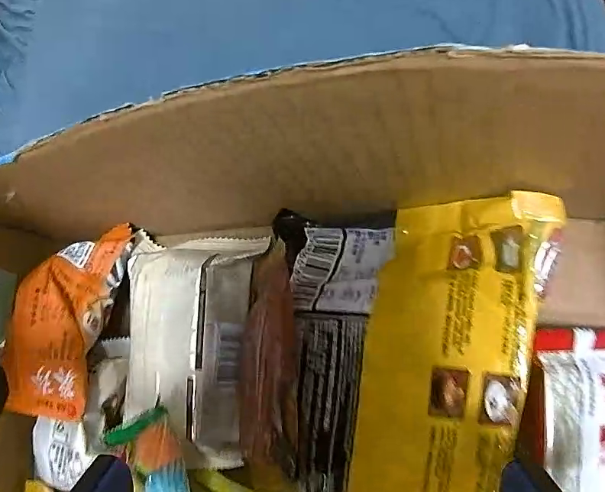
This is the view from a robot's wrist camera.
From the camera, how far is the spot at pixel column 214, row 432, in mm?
203 mm
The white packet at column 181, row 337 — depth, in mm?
211 mm
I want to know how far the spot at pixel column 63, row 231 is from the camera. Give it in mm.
250 mm
